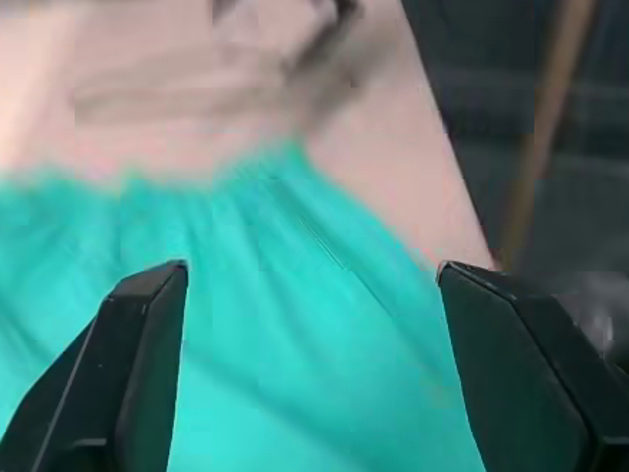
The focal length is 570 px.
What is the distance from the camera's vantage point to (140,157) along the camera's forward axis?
446mm

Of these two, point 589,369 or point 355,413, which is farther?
point 355,413

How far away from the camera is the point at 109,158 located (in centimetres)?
44.7

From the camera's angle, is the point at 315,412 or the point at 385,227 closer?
the point at 315,412

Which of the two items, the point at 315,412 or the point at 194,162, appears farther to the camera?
the point at 194,162

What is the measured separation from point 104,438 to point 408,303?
0.284 meters

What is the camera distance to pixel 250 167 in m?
0.401

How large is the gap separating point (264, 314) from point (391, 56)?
31.0cm

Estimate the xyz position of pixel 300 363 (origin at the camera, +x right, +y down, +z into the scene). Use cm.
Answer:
(-0.8, 7.0, 30.6)

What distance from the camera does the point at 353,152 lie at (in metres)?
0.439

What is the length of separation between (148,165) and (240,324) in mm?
180

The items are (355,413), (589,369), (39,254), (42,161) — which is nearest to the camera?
(589,369)

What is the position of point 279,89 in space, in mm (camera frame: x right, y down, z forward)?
(-33, -130, 504)

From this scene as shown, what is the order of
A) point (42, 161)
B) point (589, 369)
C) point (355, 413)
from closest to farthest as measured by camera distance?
1. point (589, 369)
2. point (355, 413)
3. point (42, 161)

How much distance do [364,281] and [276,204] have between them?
0.270 feet

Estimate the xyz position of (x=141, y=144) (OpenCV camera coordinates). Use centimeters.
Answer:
(-14.4, -7.6, 45.7)

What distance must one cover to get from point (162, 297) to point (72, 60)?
57.1 centimetres

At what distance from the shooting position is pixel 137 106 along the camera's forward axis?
497 millimetres

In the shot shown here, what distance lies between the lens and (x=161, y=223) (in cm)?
37.0

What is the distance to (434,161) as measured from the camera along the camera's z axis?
1.408 ft

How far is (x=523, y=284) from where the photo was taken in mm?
89

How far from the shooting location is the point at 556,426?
6.9 centimetres

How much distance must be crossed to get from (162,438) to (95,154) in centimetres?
41.8
